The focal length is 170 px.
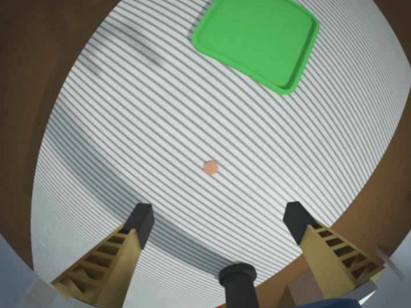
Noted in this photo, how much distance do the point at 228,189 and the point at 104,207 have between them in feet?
0.79

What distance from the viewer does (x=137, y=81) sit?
0.753ft

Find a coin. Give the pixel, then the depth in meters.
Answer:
(211, 167), 0.262 meters

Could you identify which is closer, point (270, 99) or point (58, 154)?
point (270, 99)

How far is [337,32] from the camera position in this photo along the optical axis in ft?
0.65

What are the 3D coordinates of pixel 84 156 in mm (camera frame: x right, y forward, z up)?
(-220, 259, -5)

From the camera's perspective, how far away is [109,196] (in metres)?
0.28

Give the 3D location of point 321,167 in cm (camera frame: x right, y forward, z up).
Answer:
(21.4, 26.6, -2.5)

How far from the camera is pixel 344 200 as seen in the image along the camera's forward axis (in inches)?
11.29

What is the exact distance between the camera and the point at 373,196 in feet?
3.55

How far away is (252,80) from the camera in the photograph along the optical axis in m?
0.23

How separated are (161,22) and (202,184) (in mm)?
266

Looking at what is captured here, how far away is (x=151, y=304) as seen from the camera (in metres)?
0.39

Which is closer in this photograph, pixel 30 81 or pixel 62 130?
pixel 62 130

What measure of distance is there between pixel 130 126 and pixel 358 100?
42.3 cm

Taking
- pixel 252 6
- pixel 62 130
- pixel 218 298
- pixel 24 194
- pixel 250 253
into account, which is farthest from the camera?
pixel 24 194

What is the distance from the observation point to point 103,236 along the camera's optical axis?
1.006 feet

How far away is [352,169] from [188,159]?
0.34m

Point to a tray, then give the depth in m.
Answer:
(259, 38), 0.209 m
